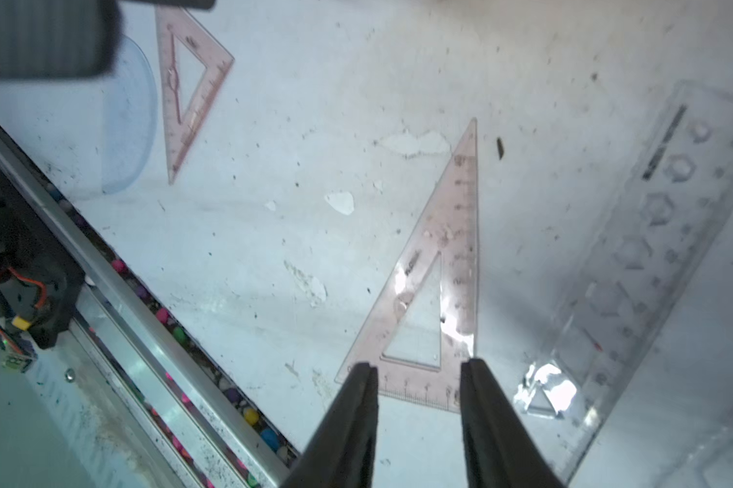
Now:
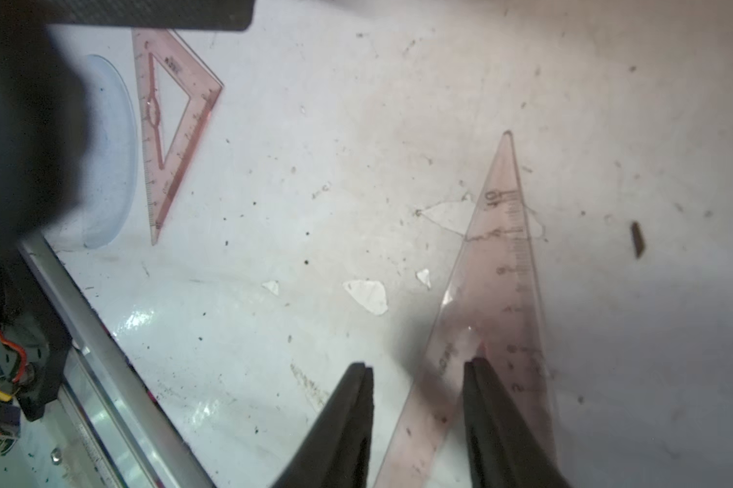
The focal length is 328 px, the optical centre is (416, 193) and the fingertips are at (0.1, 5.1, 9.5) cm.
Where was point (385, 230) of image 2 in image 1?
[353, 156]
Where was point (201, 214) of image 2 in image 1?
[213, 157]
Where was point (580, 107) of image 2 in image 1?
[471, 72]
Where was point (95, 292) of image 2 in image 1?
[111, 231]
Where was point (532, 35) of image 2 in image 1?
[444, 28]
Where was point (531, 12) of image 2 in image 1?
[444, 15]
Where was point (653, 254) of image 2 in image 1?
[508, 156]
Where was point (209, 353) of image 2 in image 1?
[217, 264]
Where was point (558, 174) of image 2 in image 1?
[458, 112]
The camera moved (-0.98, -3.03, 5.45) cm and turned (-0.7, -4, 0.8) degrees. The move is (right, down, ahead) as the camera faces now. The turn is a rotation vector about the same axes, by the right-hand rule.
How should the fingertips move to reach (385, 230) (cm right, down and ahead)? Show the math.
Match in image 1: (353, 156)
Lens distortion: small, but non-square pixels can throw off triangulation
Estimated depth ~ 11.0 cm
Right of the camera = (x - centre x) * depth / focal length = (385 - 416) * 11.0 / 328 = -1.0 cm
Down from the camera = (y - centre y) * depth / focal length = (230 - 193) * 11.0 / 328 = 1.2 cm
Offset = (right, down, depth) - fingertips = (-1.0, 1.2, 11.0) - (0.1, 5.1, 9.5) = (-1.1, -3.9, 1.5) cm
Is that point where the fingertips would close? no
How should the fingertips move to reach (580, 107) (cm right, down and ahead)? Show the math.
Match in image 1: (471, 72)
Lens distortion: small
Without the rotation = (471, 72) rotated by (0.7, 4, -0.8) degrees = (493, 65)
Parallax in x = 493 - 580 = -87 px
Pixels from centre = 493 - 416 = 77 px
Depth = (focal length * move right - pixels from centre * move ahead) / parallax = (328 * (-0.98) - 77 * 5.45) / (-87) = (-321.44 - 419.65) / (-87) = -741.09 / (-87) = 8.5 cm
Right of the camera = (x - centre x) * depth / focal length = (580 - 416) * 8.5 / 328 = 4.2 cm
Down from the camera = (y - centre y) * depth / focal length = (107 - 193) * 8.5 / 328 = -2.2 cm
Offset = (right, down, depth) - fingertips = (4.2, -2.2, 8.5) - (0.1, 5.1, 9.5) = (4.1, -7.3, -1.0) cm
Is that point where the fingertips would close? no
